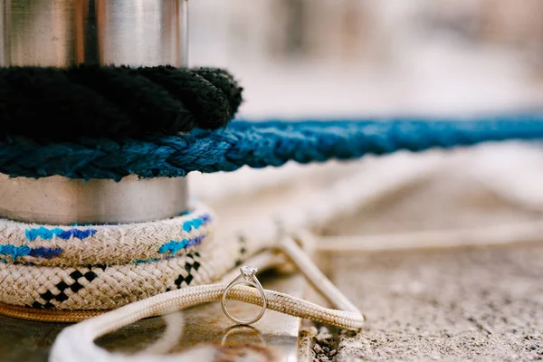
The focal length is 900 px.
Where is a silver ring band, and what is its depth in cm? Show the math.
Position in the image: (245, 281)
Opposite edges: (241, 323), (249, 266)
Span in the image = √((249 − 241)² + (323 − 266)²) = 58 px
Actual span ≈ 2.5 cm
Distance = focal length × actual span ÷ span in the image = 900 × 2.5 ÷ 58 = 38.8 cm
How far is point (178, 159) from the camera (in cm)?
40.0
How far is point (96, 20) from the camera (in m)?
0.38
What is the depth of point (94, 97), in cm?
37.2
